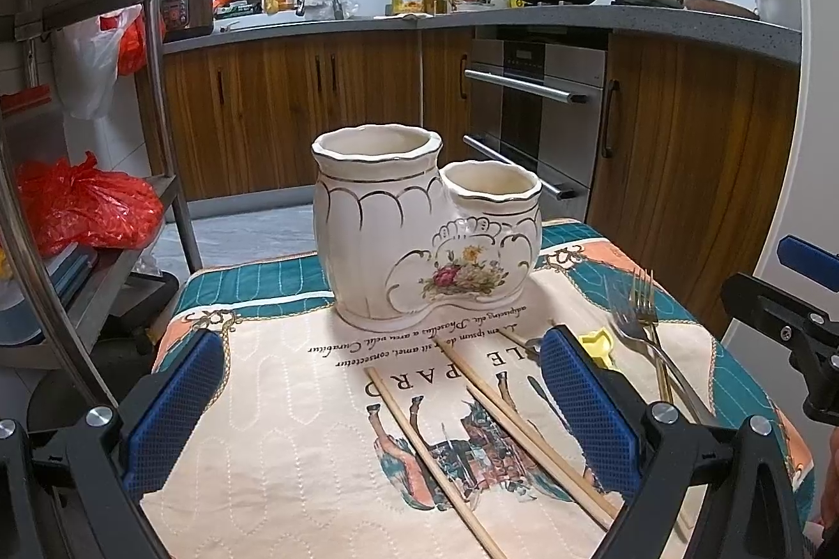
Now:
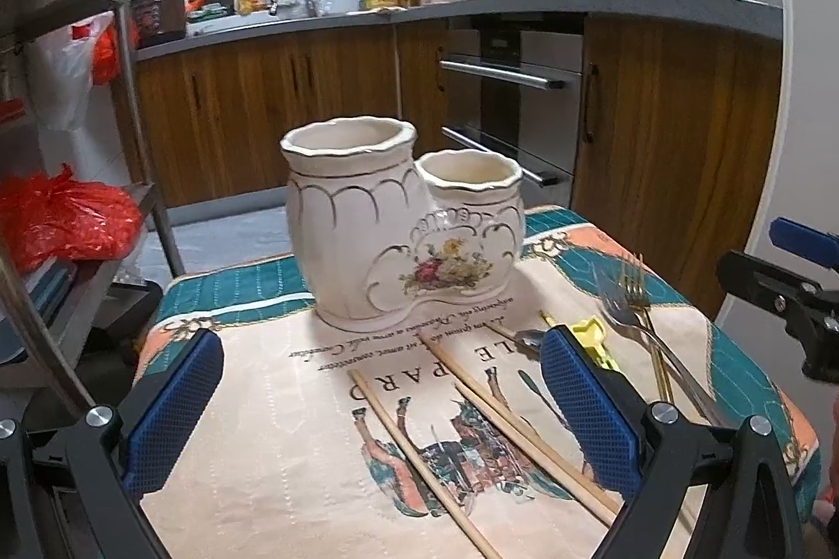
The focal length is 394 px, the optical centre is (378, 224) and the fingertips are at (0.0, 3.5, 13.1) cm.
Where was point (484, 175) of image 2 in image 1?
[505, 186]
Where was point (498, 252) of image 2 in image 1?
[514, 261]
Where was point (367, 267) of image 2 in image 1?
[389, 270]
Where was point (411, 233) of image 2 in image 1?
[432, 239]
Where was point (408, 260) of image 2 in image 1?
[428, 264]
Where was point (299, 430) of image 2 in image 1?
[314, 422]
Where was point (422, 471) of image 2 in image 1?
[431, 467]
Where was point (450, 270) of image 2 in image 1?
[467, 277]
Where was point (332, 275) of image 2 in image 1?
[355, 275]
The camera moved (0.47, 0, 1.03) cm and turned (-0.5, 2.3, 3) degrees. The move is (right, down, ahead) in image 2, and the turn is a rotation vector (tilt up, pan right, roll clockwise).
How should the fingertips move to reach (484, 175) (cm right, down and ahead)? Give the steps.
In image 1: (505, 186)
Lens distortion: small
With the camera's turn undone = (505, 186) rotated by (0.5, -2.3, -3) degrees = (486, 177)
Shift in x = 486 - 484 = 2 px, too small to triangulate
Depth by eye ≈ 30.0 cm
Right of the camera ≈ 8.3 cm
Down from the camera ≈ -3.9 cm
From the fingertips = (right, down, depth) - fingertips = (8.3, -3.9, 30.0) - (0.0, 3.5, 13.1) = (8.3, -7.4, 16.9) cm
Would the fingertips close on that exact spot? no
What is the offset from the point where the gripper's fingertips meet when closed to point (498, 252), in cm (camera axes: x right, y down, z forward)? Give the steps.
In image 1: (514, 261)
Lens distortion: small
With the camera's turn undone = (514, 261) rotated by (0.5, -2.3, -3) degrees = (498, 250)
Shift in y = 250 - 252 = -2 px, too small to triangulate
Depth by eye ≈ 26.1 cm
Right of the camera ≈ 8.2 cm
Down from the camera ≈ 1.9 cm
From the fingertips = (right, down, depth) - fingertips = (8.2, 1.9, 26.1) - (0.0, 3.5, 13.1) = (8.2, -1.6, 13.0) cm
Would the fingertips close on that exact spot? no
